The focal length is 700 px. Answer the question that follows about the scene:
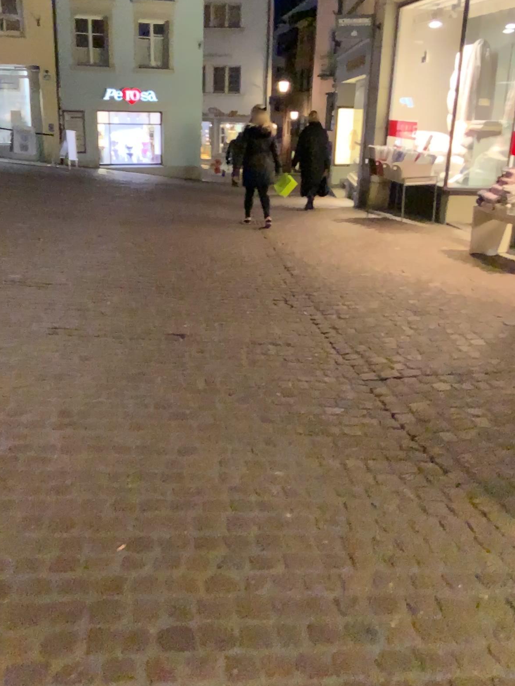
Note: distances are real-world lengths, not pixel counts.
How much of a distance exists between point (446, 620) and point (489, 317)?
130 inches

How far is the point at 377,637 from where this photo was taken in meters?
1.87

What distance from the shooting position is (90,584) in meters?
1.97

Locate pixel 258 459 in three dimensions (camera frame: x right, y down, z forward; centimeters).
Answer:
(0, 46, 280)

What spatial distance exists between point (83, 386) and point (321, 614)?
179 cm

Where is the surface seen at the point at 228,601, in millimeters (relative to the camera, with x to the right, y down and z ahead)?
(-81, 719, 1963)

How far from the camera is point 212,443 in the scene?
2902 mm

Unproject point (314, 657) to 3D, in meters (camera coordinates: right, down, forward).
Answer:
(0.14, 0.79, 1.79)

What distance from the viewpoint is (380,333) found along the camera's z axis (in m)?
4.53

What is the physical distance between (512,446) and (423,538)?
0.93 m

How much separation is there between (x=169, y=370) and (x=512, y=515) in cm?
183

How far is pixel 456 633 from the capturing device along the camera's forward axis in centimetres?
191

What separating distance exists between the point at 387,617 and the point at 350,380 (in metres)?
1.87

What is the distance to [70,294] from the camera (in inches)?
190

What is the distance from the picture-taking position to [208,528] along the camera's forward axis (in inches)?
90.6

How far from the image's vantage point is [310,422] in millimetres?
3183

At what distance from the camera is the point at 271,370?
3.78 metres
